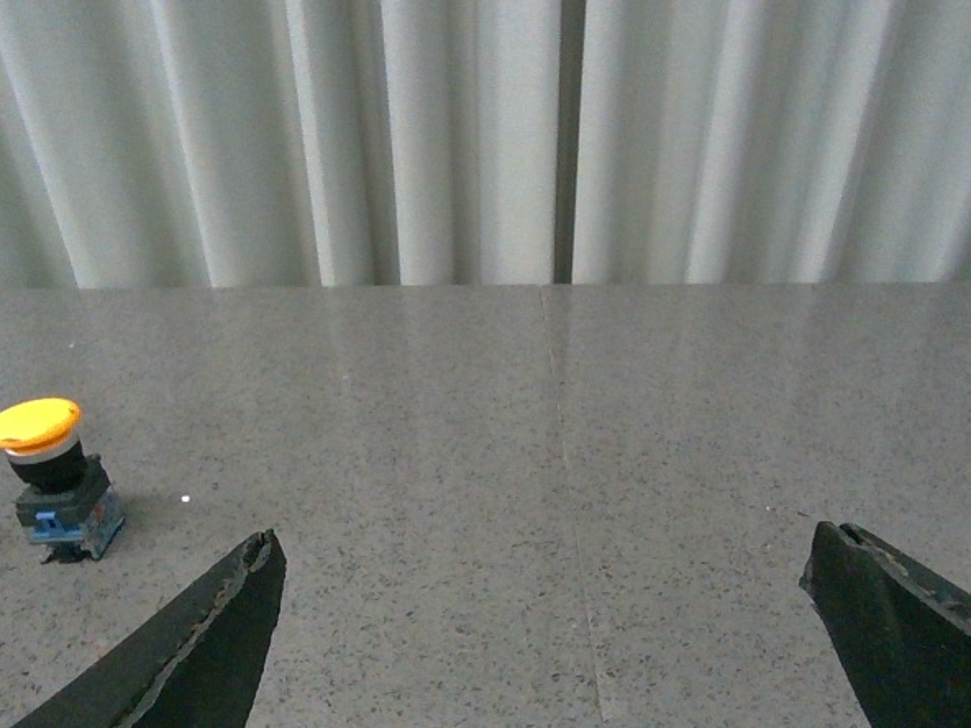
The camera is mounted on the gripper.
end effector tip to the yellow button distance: 28 centimetres
